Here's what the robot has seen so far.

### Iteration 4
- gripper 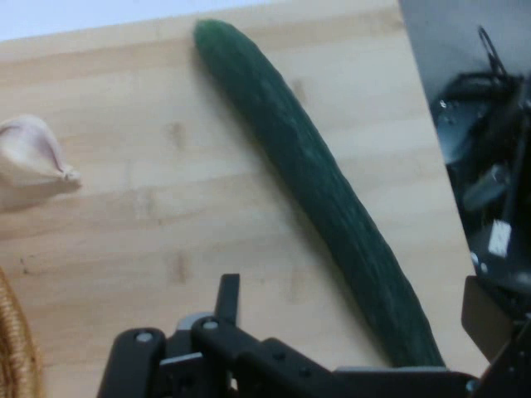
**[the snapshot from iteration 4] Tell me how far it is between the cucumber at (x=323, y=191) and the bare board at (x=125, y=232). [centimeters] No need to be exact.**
14 centimetres


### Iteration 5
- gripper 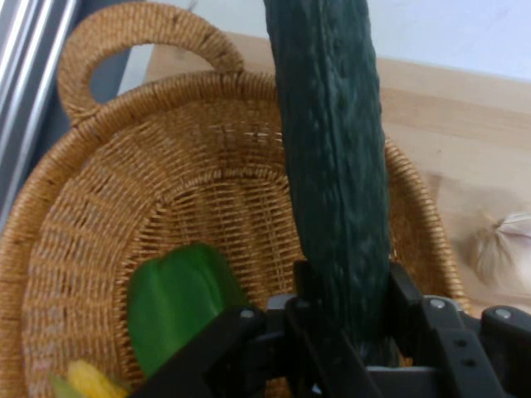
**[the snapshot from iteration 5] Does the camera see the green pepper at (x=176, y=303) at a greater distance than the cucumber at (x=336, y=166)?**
yes

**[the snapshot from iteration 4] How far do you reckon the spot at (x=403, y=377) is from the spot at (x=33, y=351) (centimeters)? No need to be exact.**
27 centimetres

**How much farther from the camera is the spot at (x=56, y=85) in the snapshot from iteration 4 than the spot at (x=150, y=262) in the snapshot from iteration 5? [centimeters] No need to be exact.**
8 centimetres

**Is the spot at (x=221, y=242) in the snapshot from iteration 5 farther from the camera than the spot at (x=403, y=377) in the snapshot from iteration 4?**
yes

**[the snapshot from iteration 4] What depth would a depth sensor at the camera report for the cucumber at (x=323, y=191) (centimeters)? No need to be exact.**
32 centimetres

